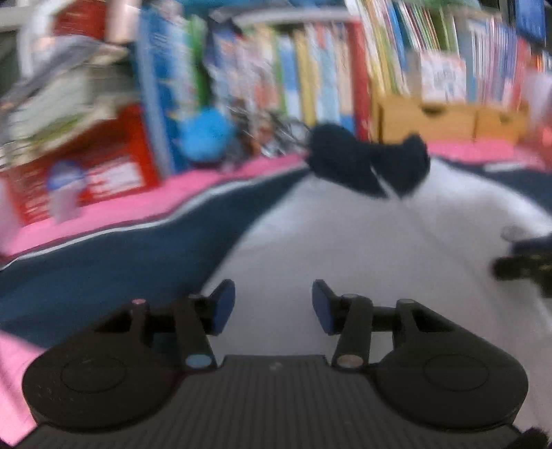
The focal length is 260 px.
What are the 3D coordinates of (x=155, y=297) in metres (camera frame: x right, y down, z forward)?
(-0.089, 0.054, 0.170)

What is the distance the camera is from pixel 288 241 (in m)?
0.217

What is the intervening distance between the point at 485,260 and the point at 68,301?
1.258 feet

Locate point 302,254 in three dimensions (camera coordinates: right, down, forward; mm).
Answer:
(21, 24, 203)

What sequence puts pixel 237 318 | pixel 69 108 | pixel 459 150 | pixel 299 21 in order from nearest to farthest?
pixel 237 318 → pixel 69 108 → pixel 299 21 → pixel 459 150

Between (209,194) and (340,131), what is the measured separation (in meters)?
0.178

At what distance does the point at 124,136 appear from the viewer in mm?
310

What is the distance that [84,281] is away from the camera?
0.201 metres

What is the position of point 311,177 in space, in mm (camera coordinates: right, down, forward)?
(41, -53, 287)

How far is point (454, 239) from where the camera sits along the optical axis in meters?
0.193

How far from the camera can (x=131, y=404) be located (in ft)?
0.128

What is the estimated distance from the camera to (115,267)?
0.697 ft

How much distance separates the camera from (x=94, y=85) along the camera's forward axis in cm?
23.8

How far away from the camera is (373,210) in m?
0.243

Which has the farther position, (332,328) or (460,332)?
(332,328)

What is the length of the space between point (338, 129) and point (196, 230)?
210 millimetres

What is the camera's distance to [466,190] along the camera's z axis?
243mm

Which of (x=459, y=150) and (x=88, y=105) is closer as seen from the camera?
(x=88, y=105)

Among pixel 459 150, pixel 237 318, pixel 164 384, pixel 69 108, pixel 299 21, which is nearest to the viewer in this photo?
pixel 164 384

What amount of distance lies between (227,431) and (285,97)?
1.383 ft

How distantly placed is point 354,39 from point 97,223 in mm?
470

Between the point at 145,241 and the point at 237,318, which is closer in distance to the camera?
the point at 237,318

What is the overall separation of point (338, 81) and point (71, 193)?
19.12 inches
